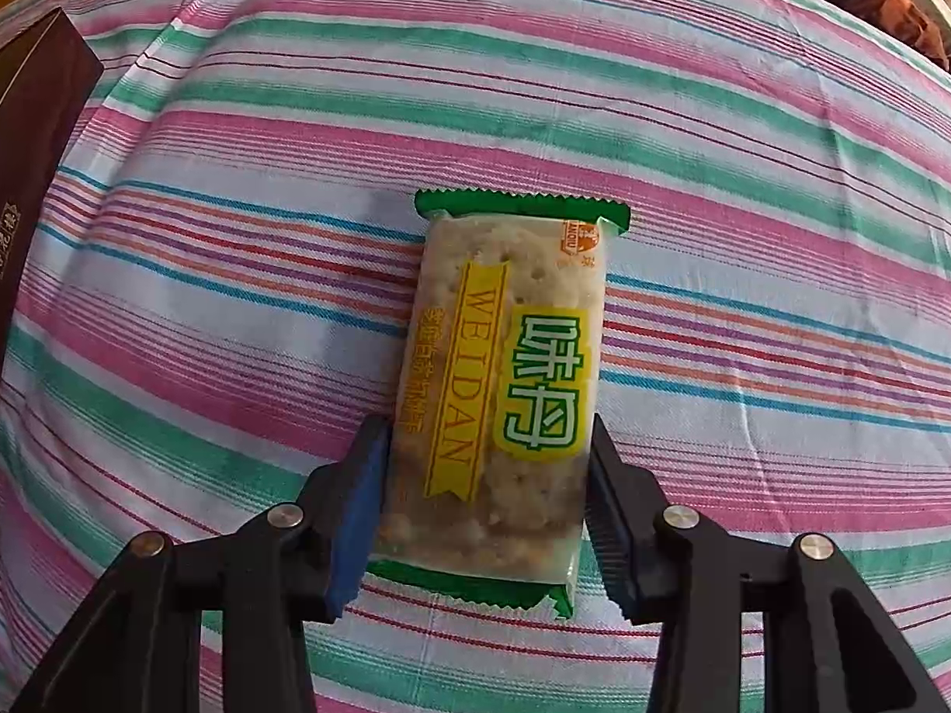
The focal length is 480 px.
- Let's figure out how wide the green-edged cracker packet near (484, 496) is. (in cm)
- 4.6 centimeters
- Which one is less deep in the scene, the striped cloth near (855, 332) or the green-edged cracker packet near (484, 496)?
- the green-edged cracker packet
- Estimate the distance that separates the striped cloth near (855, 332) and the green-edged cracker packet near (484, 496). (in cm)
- 14.4 centimeters
